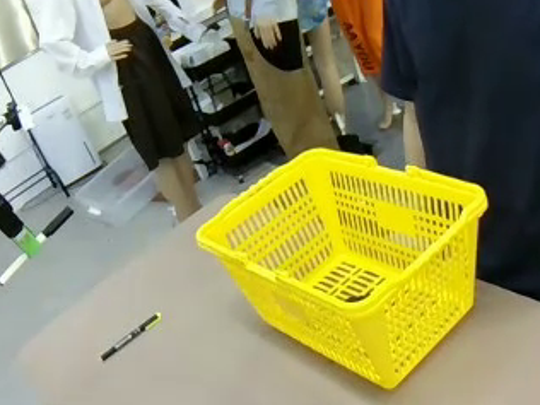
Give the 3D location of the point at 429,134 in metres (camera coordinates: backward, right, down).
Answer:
(-0.991, 0.259, -0.116)

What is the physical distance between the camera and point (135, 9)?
96.87 inches

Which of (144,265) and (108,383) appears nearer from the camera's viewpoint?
(108,383)

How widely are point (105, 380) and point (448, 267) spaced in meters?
0.60

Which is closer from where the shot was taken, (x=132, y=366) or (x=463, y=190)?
(x=463, y=190)

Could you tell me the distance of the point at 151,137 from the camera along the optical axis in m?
2.58

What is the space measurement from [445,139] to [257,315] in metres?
0.41

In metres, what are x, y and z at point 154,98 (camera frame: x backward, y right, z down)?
(-2.495, -0.473, -0.431)

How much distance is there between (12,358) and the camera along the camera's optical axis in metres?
2.81

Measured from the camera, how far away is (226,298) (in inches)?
42.00

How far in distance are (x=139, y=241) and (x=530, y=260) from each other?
261.3cm

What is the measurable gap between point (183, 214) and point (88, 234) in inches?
36.38

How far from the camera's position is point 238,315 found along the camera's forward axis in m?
1.01

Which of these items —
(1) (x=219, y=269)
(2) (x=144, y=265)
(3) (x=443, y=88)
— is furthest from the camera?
(2) (x=144, y=265)

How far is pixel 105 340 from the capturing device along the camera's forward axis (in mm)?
1087

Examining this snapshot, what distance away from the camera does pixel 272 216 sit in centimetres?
96.1

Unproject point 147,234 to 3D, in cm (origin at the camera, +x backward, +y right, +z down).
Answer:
(-332.8, -66.5, 16.5)

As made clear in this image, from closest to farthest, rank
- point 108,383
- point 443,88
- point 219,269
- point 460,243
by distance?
point 460,243
point 443,88
point 108,383
point 219,269

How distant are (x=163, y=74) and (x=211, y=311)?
1662mm

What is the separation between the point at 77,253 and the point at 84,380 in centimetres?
255.4

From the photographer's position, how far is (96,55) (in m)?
2.26

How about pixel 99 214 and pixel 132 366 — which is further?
pixel 99 214

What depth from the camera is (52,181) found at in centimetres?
455.6
